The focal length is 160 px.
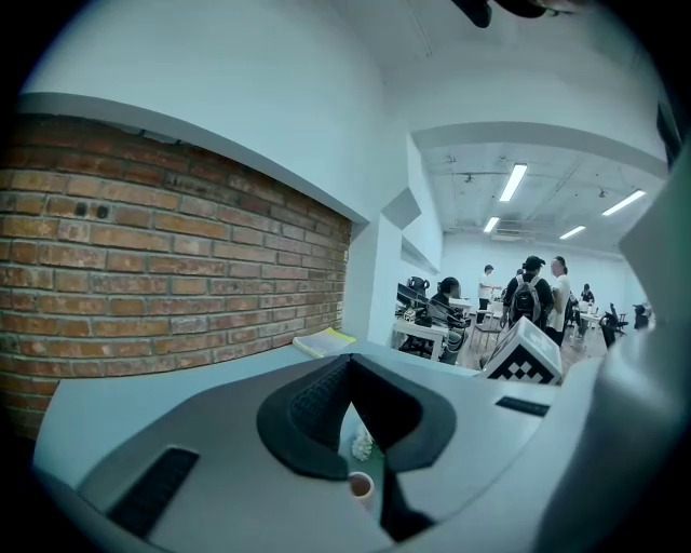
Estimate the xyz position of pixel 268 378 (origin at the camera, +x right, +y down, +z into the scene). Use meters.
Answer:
(-0.041, 0.054, 0.071)

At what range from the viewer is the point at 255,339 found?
1.811 ft

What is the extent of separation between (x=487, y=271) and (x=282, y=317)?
530.4 cm

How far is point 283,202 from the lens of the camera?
60.7 centimetres

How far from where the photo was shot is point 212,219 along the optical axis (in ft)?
1.324

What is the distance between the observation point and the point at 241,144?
0.323m

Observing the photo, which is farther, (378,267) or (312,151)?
(378,267)

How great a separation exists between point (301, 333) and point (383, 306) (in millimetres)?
543

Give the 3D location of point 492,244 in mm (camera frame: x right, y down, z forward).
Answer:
(4335, -878, 3908)

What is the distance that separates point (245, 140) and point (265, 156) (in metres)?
0.071

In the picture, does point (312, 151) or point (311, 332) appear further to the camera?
point (311, 332)

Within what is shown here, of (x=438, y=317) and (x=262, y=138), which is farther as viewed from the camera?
(x=438, y=317)

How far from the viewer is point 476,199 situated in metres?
2.976

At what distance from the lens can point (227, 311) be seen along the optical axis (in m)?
0.466

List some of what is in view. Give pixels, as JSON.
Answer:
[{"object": "vase", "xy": [361, 486]}]

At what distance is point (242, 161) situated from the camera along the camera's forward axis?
394mm

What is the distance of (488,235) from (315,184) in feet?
18.384

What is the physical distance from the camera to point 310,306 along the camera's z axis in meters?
0.784
